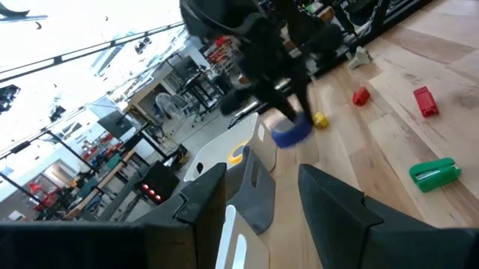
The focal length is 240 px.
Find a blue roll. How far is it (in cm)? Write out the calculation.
Pixel: (287, 138)
Endpoints: (274, 142), (308, 122)
Size in pixels = sqrt((308 - 274)^2 + (142 - 122)^2) = 39 px
Physical size: about 5.1 cm
Depth = focal length * physical size / size in pixels = 240 * 5.1 / 39 = 31.4 cm
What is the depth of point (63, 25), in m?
3.780
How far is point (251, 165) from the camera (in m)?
0.397
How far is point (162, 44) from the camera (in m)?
5.038
